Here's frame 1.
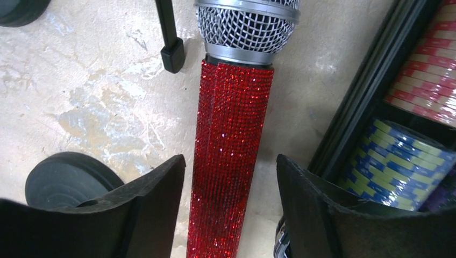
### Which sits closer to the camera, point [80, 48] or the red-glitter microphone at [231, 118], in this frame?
the red-glitter microphone at [231, 118]

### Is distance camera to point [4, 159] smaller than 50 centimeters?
yes

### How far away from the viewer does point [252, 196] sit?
18.1 centimeters

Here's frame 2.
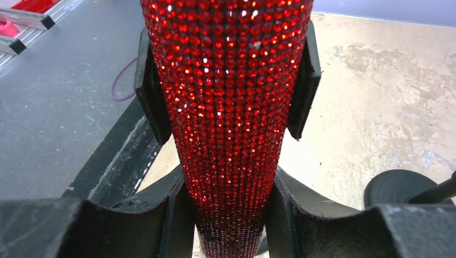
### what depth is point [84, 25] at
64.1 centimeters

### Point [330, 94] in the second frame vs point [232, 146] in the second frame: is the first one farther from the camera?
yes

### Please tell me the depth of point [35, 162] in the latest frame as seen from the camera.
41.5 centimeters

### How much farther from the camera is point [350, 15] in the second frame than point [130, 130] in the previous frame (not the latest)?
40.9 centimeters

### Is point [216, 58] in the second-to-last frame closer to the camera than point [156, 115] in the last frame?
no

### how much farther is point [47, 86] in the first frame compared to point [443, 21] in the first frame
9.5 centimeters

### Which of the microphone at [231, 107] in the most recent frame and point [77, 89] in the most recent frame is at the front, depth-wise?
the microphone at [231, 107] in the most recent frame

